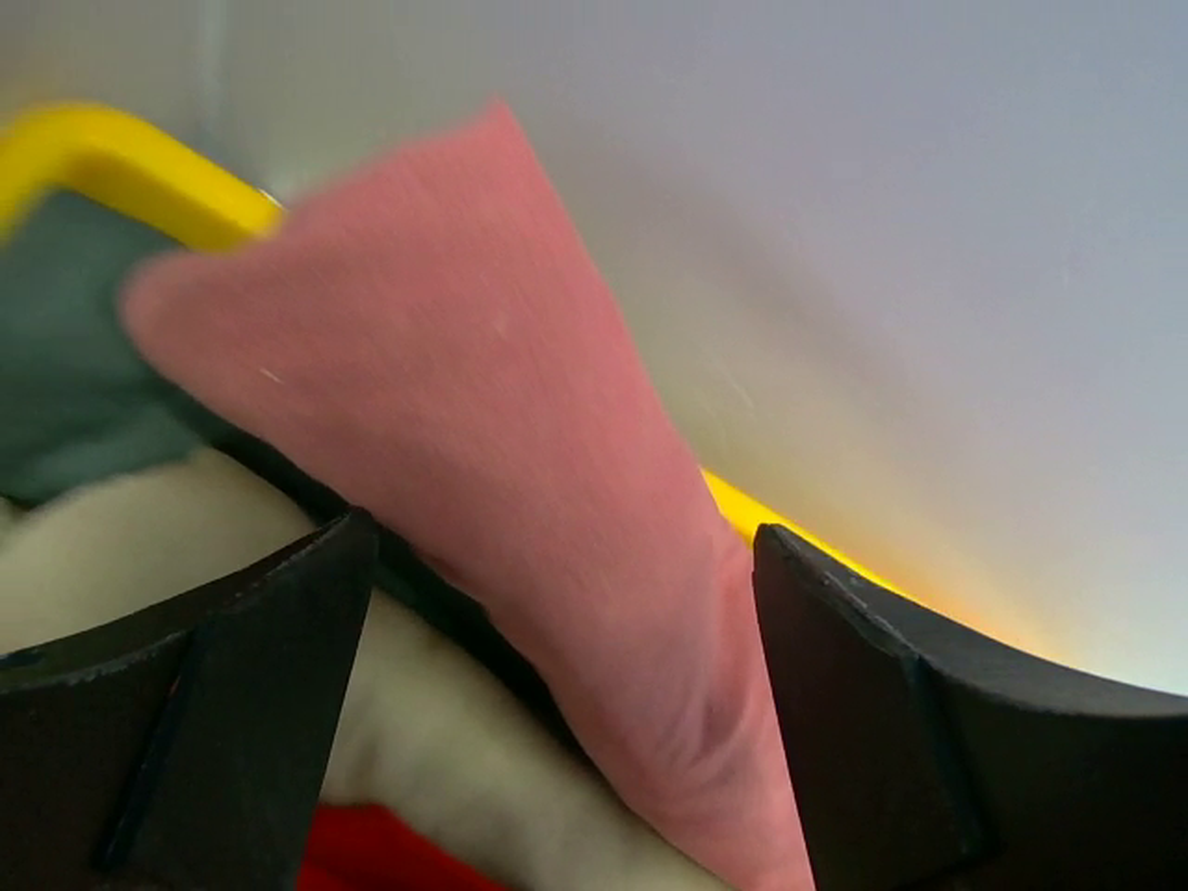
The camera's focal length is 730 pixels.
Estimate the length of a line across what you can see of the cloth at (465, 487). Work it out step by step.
True size ≈ 15.2 cm
Edges: (308, 200), (648, 822)
Size in pixels = √((648 − 308)² + (822 − 200)²) = 709 px
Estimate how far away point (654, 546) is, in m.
0.154
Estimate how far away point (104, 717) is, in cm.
6.8
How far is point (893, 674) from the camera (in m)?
0.081
